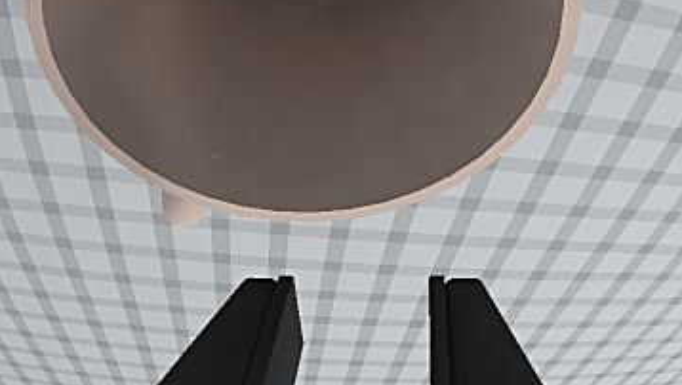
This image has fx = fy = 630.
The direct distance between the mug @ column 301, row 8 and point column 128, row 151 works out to 3.1 in.
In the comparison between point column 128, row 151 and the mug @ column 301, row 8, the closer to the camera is point column 128, row 151.
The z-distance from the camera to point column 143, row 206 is 9.6 in.
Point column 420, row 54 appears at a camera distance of 5.6 in.
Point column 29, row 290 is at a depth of 11.6 in.
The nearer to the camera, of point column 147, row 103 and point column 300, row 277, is point column 147, row 103.
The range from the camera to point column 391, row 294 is 11.6 in.
